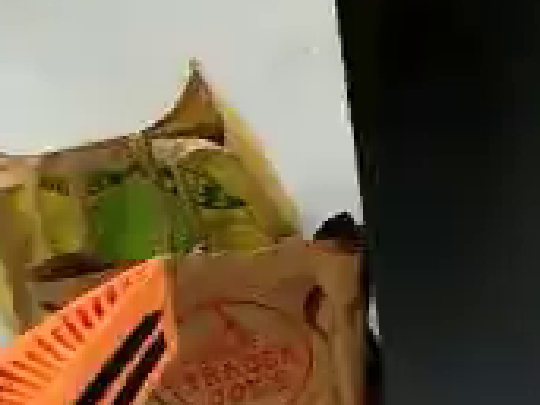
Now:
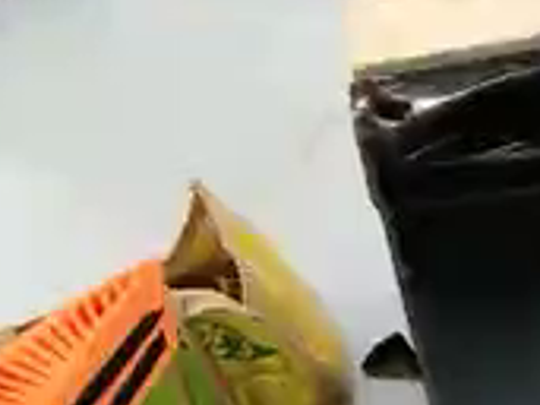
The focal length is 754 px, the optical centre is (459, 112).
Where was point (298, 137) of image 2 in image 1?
[279, 65]
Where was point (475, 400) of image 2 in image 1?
[377, 99]
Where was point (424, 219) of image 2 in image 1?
out of view
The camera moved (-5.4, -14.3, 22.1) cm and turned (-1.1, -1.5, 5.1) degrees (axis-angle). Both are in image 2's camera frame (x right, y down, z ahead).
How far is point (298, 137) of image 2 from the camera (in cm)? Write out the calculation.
In image 1: (279, 65)
Lens distortion: small
Without the rotation = (279, 65) rotated by (1.1, 1.5, -5.1) degrees = (295, 66)
Parallax in y = 66 - 137 = -71 px
Pixels from centre = 66 - 112 = -46 px
Depth = (focal length * move down - pixels from centre * move ahead) / parallax = (754 * (-14.3) - (-46) * 22.1) / (-71) = (-10782.2 - (-1016.6)) / (-71) = -9765.6 / (-71) = 137.5 cm
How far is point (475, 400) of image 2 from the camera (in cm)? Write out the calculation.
In image 1: (377, 99)
Lens distortion: small
Without the rotation = (377, 99) rotated by (1.1, 1.5, -5.1) degrees = (395, 91)
Parallax in y = 91 - 400 = -309 px
Pixels from centre = 91 - 112 = -21 px
Depth = (focal length * move down - pixels from centre * move ahead) / parallax = (754 * (-14.3) - (-21) * 22.1) / (-309) = (-10782.2 - (-464.1)) / (-309) = -10318.1 / (-309) = 33.4 cm
